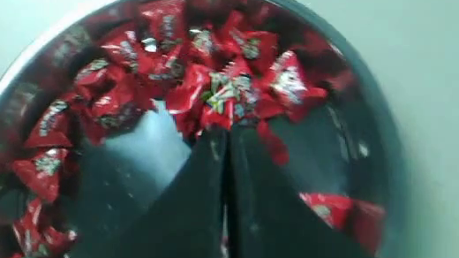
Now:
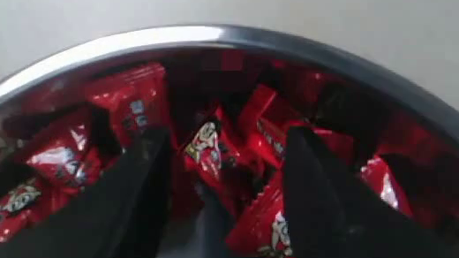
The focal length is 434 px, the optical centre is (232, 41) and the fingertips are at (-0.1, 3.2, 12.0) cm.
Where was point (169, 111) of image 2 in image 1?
[185, 22]
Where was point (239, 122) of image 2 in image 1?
[221, 29]
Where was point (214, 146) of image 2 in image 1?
[207, 40]
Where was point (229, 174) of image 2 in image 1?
[214, 54]
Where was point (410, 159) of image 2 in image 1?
[308, 51]
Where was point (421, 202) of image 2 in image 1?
[311, 74]
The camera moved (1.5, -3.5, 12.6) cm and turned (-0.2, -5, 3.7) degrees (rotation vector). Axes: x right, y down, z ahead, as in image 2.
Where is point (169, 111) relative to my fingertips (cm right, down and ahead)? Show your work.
Same point in image 1: (185, 22)
Lens distortion: small
Corrected for the turn = (185, 22) rotated by (0.2, 5, -3.7) degrees = (222, 22)
Disparity in y = 22 - 111 = -89 px
Pixels from centre = 22 - 41 = -19 px
Depth = (focal length · move down - pixels from centre · move ahead) / disparity = (434 · (-3.5) - (-19) · 12.6) / (-89) = (-1519 - (-239.4)) / (-89) = -1279.6 / (-89) = 14.4 cm
Right of the camera = (x - centre x) · depth / focal length = (169 - 232) · 14.4 / 434 = -2.1 cm
Down from the camera = (y - centre y) · depth / focal length = (111 - 41) · 14.4 / 434 = 2.3 cm
Offset = (right, down, depth) - fingertips = (-2.1, 2.3, 14.4) - (-0.1, 3.2, 12.0) = (-2.0, -0.9, 2.4) cm
Would the fingertips close on that exact spot? no
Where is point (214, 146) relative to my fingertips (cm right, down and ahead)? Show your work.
Same point in image 1: (207, 40)
Lens distortion: small
Corrected for the turn = (207, 40) rotated by (0.2, 5, -3.7) degrees = (245, 39)
Disparity in y = 39 - 146 = -107 px
Pixels from centre = 39 - 41 = -2 px
Depth = (focal length · move down - pixels from centre · move ahead) / disparity = (434 · (-3.5) - (-2) · 12.6) / (-107) = (-1519 - (-25.2)) / (-107) = -1493.8 / (-107) = 14.0 cm
Right of the camera = (x - centre x) · depth / focal length = (214 - 232) · 14.0 / 434 = -0.6 cm
Down from the camera = (y - centre y) · depth / focal length = (146 - 41) · 14.0 / 434 = 3.4 cm
Offset = (right, down, depth) - fingertips = (-0.6, 3.4, 14.0) - (-0.1, 3.2, 12.0) = (-0.5, 0.2, 2.0) cm
Would the fingertips close on that exact spot? no
